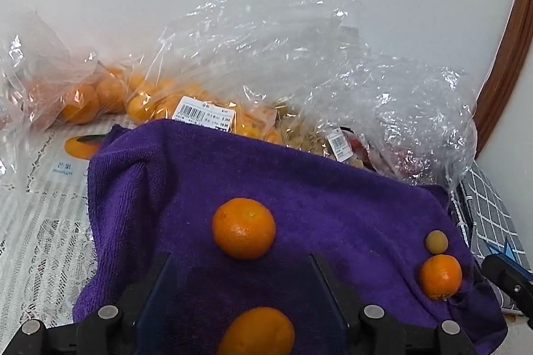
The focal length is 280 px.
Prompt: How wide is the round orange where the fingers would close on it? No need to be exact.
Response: 40 mm

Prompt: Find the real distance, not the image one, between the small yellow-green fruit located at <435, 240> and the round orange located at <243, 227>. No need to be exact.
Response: 230 mm

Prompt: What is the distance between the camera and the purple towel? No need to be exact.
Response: 262 mm

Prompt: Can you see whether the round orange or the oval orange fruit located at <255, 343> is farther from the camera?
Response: the round orange

